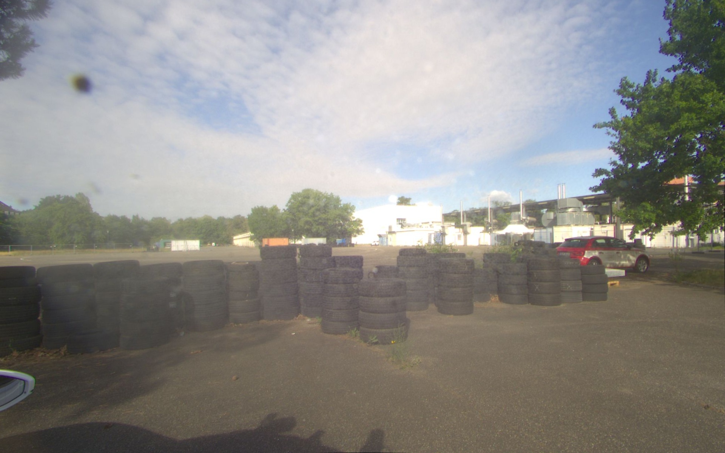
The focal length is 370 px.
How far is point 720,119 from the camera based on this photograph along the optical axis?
337 inches

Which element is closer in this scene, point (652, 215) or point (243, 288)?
point (243, 288)

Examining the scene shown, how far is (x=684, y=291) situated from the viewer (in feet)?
33.8

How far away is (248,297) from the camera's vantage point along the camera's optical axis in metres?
6.54

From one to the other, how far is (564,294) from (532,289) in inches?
30.2

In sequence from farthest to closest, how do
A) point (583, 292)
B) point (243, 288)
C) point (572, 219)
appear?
point (572, 219) > point (583, 292) > point (243, 288)

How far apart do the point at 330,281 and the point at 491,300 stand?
15.7 feet

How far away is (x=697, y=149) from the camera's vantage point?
1076cm

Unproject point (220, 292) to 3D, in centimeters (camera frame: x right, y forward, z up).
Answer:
(-240, 622, -96)

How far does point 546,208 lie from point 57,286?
67.8 meters

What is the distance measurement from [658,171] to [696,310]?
6674 millimetres

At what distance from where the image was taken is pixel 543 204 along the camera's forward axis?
62847mm

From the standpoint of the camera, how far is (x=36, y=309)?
5.43 meters

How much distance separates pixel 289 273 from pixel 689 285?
1218 cm

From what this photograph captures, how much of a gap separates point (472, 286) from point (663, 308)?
4.22 meters

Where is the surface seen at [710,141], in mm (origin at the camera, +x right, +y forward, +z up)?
(9658, 10318, 2463)

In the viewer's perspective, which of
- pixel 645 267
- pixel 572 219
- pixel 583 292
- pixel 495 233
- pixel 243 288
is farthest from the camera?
pixel 495 233

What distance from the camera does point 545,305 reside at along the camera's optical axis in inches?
317

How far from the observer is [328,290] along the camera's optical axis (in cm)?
557

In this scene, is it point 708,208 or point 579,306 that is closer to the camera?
point 579,306

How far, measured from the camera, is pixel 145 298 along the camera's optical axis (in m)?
5.13

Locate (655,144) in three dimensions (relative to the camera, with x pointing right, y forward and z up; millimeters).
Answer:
(7597, 9632, 2214)

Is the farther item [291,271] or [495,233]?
[495,233]
